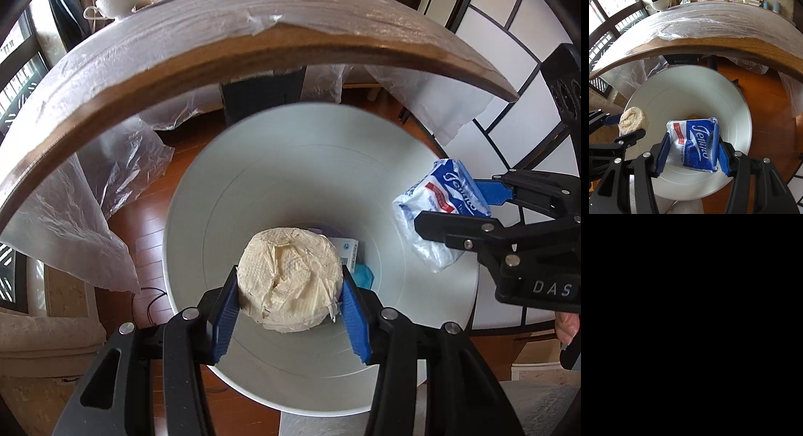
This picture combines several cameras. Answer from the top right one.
**Question:** How far is the ball @ [634, 120] from where the picture was taken?
**Answer:** Somewhere near 5.5 inches.

**Question:** What's the range from the camera to the spot at [756, 132]?
**Answer:** The camera is 31.1 inches from the spot at [756, 132].

**Question:** Distance of the spot at [628, 123] from the lens?
**Answer:** The depth is 5.4 inches.

